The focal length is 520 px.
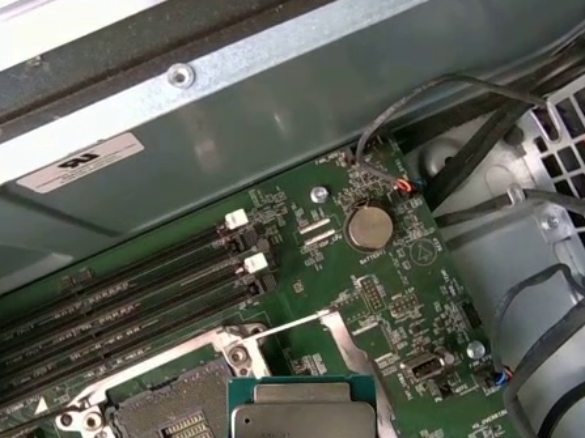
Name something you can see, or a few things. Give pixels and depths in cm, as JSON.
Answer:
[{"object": "cpu cover", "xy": [346, 341], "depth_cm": 23.4}]

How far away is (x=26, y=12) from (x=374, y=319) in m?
0.236

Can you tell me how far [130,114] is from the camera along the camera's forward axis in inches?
3.57

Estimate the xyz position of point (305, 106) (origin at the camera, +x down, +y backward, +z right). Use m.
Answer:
(-0.035, -0.166, 0.004)

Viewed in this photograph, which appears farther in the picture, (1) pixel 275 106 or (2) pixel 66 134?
(1) pixel 275 106

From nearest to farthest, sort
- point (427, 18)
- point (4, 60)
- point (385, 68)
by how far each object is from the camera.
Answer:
1. point (427, 18)
2. point (385, 68)
3. point (4, 60)

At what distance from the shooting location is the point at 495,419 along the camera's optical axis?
9.23 inches

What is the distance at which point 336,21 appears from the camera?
0.310 ft

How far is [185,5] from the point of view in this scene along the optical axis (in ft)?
0.300

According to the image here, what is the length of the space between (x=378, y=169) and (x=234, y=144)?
3.53 inches

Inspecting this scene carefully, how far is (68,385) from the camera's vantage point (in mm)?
224

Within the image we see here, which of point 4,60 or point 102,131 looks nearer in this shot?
point 102,131

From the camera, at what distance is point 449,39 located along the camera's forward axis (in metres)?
0.168

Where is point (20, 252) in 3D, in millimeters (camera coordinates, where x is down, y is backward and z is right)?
(12, -181, -99)

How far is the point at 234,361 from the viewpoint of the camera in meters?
0.225

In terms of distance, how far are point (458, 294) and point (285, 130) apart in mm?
118

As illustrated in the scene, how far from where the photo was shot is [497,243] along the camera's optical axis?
0.852 feet

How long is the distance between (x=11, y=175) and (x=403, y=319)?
0.615 feet
